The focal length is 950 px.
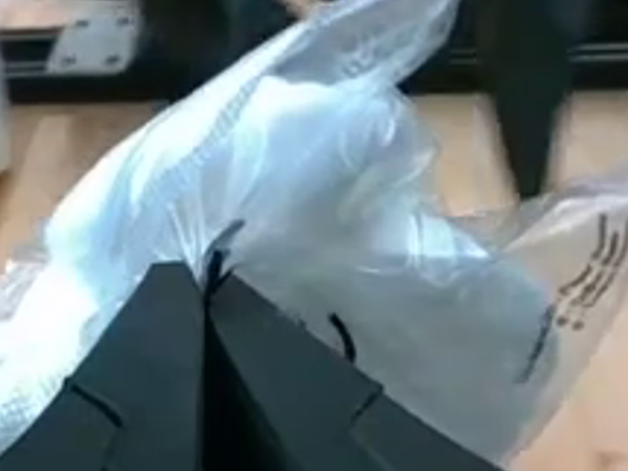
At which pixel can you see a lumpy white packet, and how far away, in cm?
(337, 194), 11.4 cm

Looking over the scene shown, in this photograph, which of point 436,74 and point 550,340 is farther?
point 436,74

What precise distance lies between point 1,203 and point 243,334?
44.7cm

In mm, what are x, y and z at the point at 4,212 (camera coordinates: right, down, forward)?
(-168, -12, 497)

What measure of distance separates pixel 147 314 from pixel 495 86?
150 millimetres

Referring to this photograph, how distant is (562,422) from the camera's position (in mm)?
406

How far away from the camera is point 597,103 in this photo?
0.588 m

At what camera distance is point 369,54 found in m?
0.121

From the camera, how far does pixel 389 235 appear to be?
120 millimetres

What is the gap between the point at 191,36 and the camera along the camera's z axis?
220 mm

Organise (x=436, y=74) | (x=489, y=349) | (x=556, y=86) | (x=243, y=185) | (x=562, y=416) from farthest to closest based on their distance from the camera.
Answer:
1. (x=436, y=74)
2. (x=562, y=416)
3. (x=556, y=86)
4. (x=489, y=349)
5. (x=243, y=185)

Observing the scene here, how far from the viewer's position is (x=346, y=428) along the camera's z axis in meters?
0.072

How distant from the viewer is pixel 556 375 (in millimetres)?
137

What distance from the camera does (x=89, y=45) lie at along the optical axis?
1.965 feet

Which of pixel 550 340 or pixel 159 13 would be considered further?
pixel 159 13

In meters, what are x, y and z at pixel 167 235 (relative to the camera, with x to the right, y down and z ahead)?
(-0.017, 0.000, 0.108)

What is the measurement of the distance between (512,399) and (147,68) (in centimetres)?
48.3

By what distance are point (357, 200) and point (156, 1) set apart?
0.134 meters
